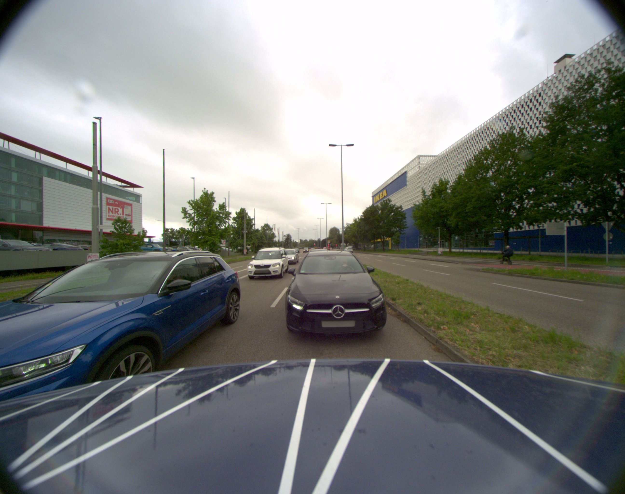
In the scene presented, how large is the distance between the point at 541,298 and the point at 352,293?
7349 millimetres

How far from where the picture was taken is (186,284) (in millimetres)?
3498

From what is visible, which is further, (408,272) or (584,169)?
(584,169)

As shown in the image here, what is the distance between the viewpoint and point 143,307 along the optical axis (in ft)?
8.20

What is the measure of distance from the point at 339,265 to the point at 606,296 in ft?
31.1

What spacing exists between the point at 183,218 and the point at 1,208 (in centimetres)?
5943

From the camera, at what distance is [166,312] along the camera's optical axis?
267 cm

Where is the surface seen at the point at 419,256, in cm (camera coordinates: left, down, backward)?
(-1715, 114, -3570)

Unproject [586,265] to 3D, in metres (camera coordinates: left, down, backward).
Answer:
(-20.65, 1.24, -16.62)

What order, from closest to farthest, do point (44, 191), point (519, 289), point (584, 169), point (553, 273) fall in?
point (519, 289) < point (553, 273) < point (584, 169) < point (44, 191)

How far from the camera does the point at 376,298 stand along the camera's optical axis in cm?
372

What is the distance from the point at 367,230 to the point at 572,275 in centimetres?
6199

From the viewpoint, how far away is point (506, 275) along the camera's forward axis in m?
12.6

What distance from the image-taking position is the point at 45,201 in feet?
197

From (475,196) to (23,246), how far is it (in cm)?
4498

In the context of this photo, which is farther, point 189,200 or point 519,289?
point 189,200

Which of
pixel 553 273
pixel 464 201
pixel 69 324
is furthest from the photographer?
pixel 464 201

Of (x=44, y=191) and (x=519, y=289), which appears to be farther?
(x=44, y=191)

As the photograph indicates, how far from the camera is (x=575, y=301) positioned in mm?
6575

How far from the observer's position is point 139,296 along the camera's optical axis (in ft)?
11.8

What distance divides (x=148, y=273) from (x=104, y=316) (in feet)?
2.58

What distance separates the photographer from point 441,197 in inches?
1727

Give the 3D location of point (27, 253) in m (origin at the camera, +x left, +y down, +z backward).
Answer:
(19.83, 0.26, -15.21)
